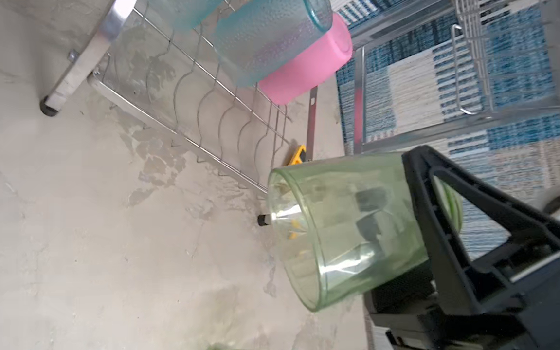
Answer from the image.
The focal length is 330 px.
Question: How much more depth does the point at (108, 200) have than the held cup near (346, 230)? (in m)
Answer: 0.111 meters

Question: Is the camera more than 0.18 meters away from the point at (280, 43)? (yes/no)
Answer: yes

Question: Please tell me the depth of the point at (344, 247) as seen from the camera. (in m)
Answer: 0.183 meters

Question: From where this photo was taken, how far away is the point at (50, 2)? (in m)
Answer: 0.283 meters

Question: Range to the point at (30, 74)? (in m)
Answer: 0.257 meters

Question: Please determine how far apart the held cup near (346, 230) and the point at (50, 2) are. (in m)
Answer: 0.325 meters

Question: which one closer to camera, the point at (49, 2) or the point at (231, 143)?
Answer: the point at (49, 2)

